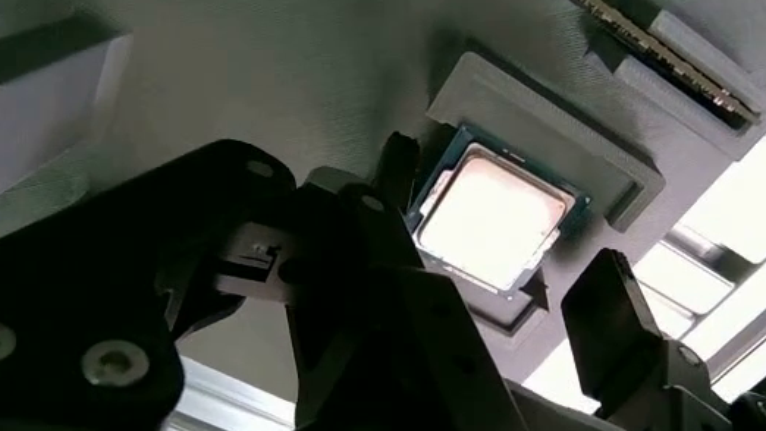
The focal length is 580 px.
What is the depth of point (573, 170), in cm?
14.0
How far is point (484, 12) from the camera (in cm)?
13.0
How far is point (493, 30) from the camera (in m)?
0.131
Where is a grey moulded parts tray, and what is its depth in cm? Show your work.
Pixel: (486, 96)
Edge pixels: (447, 79), (651, 201)
Apparent size = sqrt((651 - 447)^2 + (201 - 79)^2) = 238 px
Actual size: about 5.8 cm
Depth = focal length * actual size / apparent size = 580 * 5.8 / 238 = 14.1 cm
